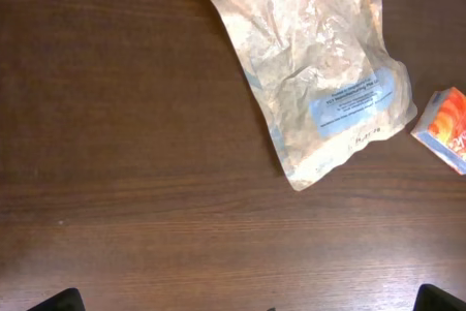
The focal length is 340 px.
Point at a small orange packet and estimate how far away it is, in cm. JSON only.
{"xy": [456, 129], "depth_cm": 30.8}
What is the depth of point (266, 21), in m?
0.279
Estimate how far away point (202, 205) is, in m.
0.304
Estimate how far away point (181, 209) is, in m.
0.301
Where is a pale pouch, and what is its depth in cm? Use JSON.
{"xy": [330, 83], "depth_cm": 28.4}
